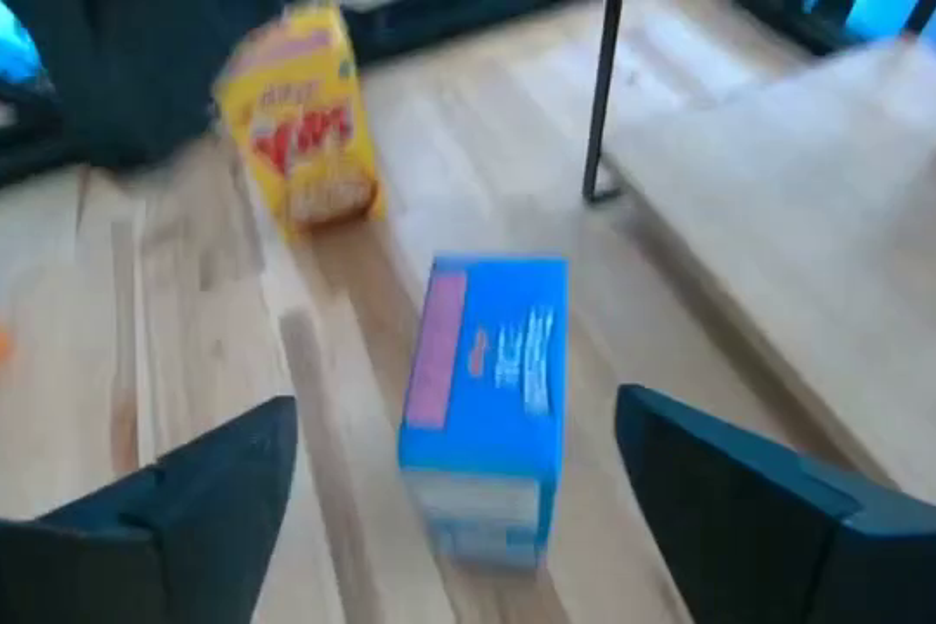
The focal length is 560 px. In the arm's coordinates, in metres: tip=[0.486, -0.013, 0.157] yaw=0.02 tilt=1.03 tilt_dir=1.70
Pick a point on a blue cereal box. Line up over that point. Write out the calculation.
Blue cereal box: pixel (491, 408)
Spot straight below the gripper: (496, 592)
Error right in the picture ≈ 0.005 m
Error up in the picture ≈ 0.021 m
Picture right, in the arm's axes = (cos(yaw), sin(yaw)) = (cos(0.02), sin(0.02)) = (1.000, 0.020)
Picture up, in the arm's axes = (-sin(yaw), cos(yaw)) = (-0.020, 1.000)
Move = error right × picture right + error up × picture up = 0.005 × (1.000, 0.020) + 0.021 × (-0.020, 1.000) = (0.005, 0.021) m
Target = tip + move = (0.486, -0.013) + (0.005, 0.021) = (0.491, 0.008) m
Length of the move = √(0.005² + 0.021²) = 0.022 m
Lined up to begin with (within 0.02 m)? 0.022 ≥ 0.02, so no
